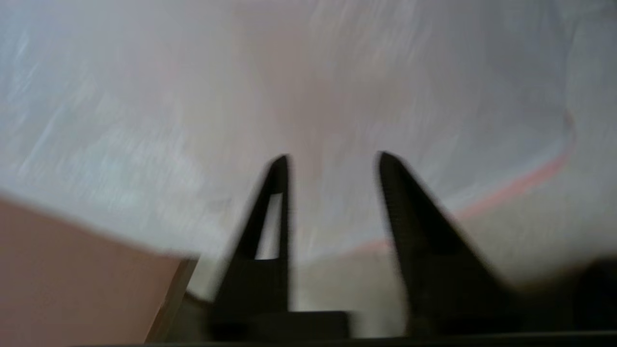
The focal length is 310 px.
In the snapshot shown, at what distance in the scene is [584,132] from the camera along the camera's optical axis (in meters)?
0.273

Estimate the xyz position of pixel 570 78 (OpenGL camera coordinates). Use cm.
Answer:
(20.6, 7.7, -24.1)

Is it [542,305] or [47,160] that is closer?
[47,160]

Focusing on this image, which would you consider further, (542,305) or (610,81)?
(542,305)

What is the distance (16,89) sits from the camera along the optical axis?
0.190 metres

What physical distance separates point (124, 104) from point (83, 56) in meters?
0.033

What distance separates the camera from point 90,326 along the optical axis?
0.307 m

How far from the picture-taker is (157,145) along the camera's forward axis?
212mm

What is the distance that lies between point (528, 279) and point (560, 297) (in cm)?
4.3

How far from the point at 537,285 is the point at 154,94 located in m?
0.483

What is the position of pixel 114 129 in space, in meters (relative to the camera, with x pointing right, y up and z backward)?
(-0.125, 0.031, -0.204)

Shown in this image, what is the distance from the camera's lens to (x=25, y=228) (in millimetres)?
269

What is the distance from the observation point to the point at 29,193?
0.215 m

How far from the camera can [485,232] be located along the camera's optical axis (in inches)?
14.93

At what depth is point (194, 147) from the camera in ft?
0.706

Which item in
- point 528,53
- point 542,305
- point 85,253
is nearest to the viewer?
point 528,53

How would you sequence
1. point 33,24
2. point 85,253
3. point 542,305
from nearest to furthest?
point 33,24
point 85,253
point 542,305

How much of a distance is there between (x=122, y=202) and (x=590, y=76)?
365mm

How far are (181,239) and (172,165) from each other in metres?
0.067

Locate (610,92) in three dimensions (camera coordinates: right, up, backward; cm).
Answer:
(24.1, 6.7, -24.6)

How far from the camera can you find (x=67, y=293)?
0.957 feet

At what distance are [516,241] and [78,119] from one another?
0.452 meters

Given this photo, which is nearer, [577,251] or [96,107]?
[96,107]
